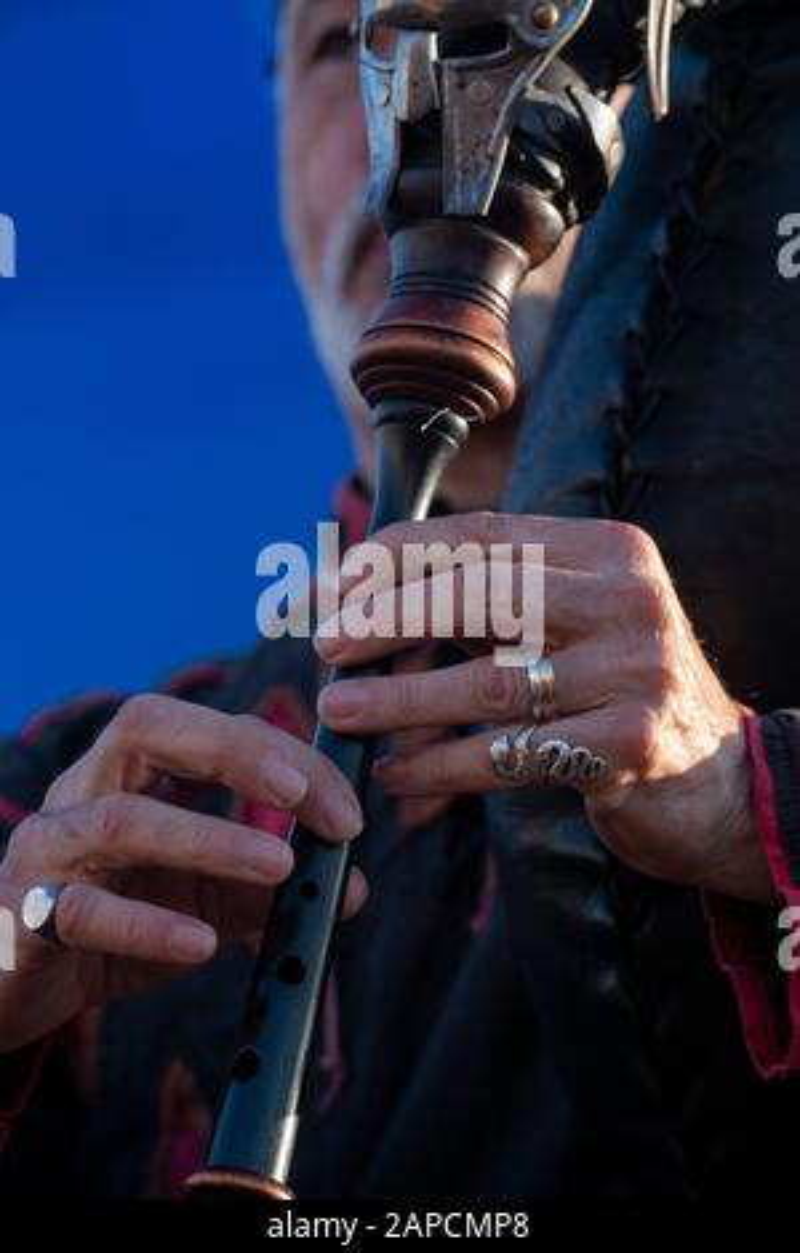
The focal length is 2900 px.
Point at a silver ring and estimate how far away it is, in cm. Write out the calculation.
Position in the image: (545, 761)
Opposite edges: (489, 753), (606, 769)
Size in pixels = √((606 − 489)² + (769 − 753)²) = 118 px
Physical size ≈ 3.1 cm
Distance from the camera = focal length × physical size / size in pixels = 2900 × 3.1 / 118 = 76.2 cm
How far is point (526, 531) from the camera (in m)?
0.764
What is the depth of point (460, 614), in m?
0.758
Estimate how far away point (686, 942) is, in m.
0.854
